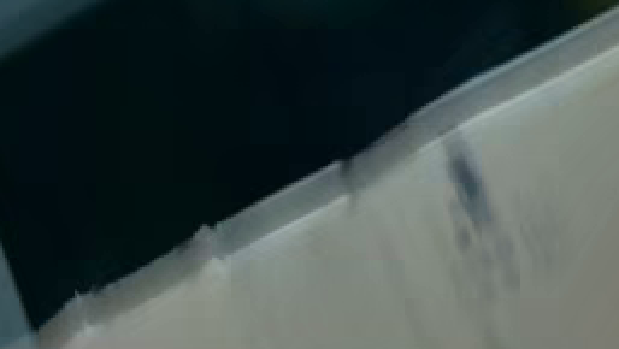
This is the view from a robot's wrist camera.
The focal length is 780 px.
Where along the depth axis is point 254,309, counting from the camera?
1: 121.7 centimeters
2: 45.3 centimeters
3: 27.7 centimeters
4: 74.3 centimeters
4: 74.3 centimeters
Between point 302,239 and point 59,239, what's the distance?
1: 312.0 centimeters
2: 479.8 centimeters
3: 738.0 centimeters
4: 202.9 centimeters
4: 202.9 centimeters
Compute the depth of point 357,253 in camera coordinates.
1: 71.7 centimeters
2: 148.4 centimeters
1: 71.7 centimeters
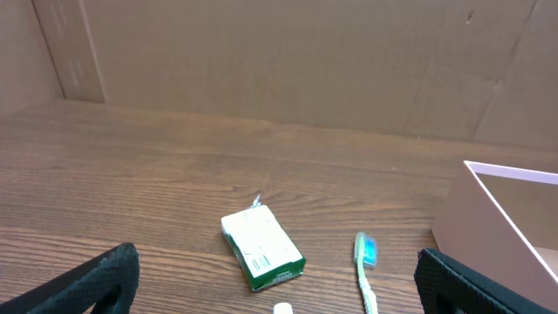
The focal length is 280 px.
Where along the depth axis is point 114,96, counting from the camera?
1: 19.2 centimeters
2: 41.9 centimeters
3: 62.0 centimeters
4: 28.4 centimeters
3: 62.0 centimeters
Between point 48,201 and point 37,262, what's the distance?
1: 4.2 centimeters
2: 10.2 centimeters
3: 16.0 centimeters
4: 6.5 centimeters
2: 10.2 centimeters
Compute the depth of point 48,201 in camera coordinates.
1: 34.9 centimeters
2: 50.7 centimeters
1: 34.9 centimeters
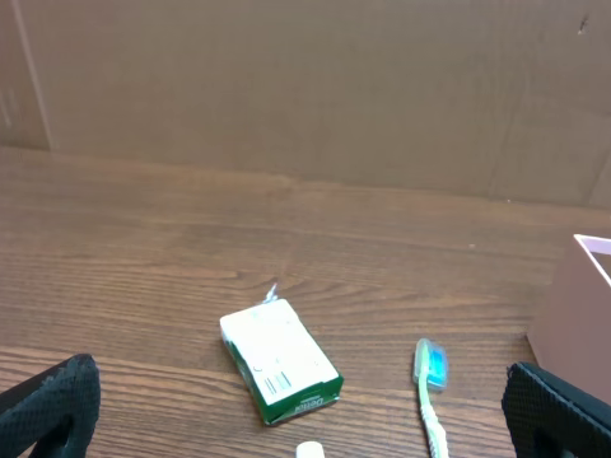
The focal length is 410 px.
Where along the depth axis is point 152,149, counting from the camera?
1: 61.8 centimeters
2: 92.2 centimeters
1: 61.8 centimeters
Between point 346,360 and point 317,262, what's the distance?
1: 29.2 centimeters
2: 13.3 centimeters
2: 13.3 centimeters
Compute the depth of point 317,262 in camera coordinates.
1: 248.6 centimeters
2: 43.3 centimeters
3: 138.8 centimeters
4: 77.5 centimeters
2: 43.3 centimeters
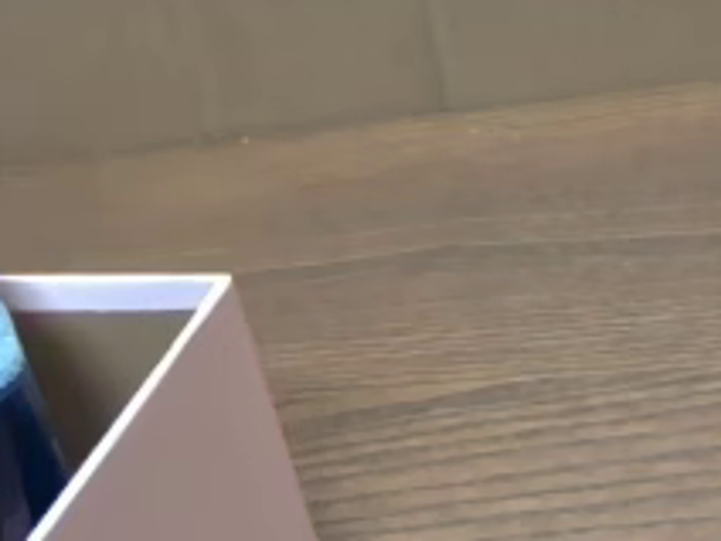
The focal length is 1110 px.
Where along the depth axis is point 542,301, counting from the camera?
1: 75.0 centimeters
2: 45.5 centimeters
2: 45.5 centimeters
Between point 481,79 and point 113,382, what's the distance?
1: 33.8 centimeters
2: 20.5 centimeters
1: 33.8 centimeters
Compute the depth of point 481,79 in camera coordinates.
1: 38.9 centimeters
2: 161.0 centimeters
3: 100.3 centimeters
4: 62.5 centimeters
4: 62.5 centimeters
